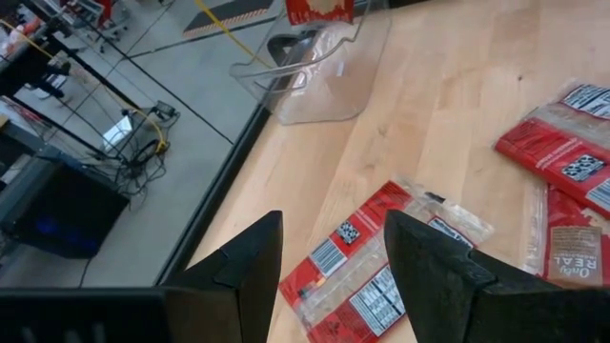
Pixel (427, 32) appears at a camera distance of 43.4 cm.
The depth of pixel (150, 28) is 455.7 cm.
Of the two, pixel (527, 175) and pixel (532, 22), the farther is pixel (532, 22).
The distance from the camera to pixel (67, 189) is 189.1 cm.
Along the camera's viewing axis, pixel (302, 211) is 35.9 cm out.
